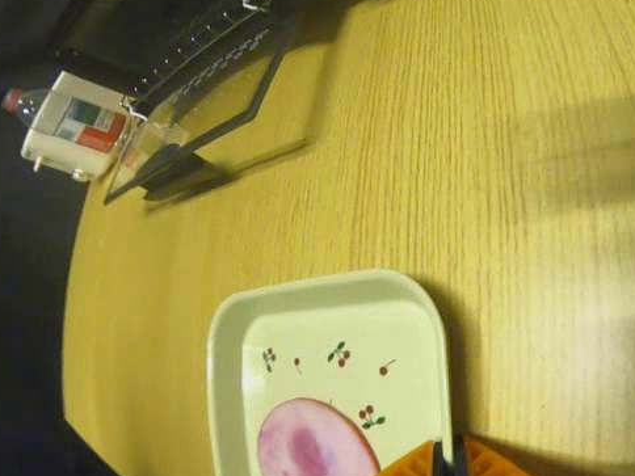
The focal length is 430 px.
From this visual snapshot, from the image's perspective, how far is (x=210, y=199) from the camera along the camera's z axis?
11.66 inches

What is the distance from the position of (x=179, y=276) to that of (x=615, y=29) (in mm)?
312

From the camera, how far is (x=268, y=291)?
193 millimetres

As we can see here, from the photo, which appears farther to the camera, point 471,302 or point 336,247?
point 336,247

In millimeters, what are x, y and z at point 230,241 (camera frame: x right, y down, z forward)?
(-55, 2, 260)

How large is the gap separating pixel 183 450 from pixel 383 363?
0.642 feet

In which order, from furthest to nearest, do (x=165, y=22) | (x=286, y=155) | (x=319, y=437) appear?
1. (x=165, y=22)
2. (x=286, y=155)
3. (x=319, y=437)

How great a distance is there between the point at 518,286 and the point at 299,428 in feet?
0.39

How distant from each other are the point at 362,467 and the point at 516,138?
162 mm

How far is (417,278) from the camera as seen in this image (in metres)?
0.16

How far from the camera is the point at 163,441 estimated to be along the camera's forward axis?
0.907ft

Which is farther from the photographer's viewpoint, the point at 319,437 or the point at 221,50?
the point at 221,50

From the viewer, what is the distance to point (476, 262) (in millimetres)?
143

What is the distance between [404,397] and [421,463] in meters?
0.04

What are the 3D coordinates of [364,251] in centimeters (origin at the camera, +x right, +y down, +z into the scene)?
(2.0, 0.6, 18.2)

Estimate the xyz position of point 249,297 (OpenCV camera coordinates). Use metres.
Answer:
(-0.034, 0.032, 0.203)

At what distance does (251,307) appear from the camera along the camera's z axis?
208mm

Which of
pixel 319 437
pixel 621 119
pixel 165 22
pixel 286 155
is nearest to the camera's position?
pixel 621 119

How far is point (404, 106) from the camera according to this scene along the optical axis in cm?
19.3

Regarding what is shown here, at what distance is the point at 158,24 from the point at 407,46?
32.9 centimetres

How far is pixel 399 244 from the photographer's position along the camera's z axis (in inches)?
6.68

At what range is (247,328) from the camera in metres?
0.21
